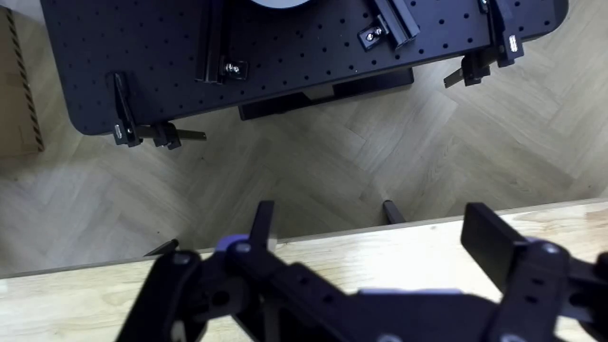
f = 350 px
* **point (180, 50) to the black perforated base plate seen at (295, 52) straight line:** 18 centimetres
* **point-to-point distance point (139, 84)–point (483, 219):** 55 centimetres
* **the black perforated base plate seen at (295, 52) camera depth:** 52 centimetres
* **camera range to point (463, 123):** 119 centimetres
* **distance point (308, 251) to point (6, 284):** 56 centimetres
* **farther from lens, point (199, 199) or point (139, 84):** Point (199, 199)
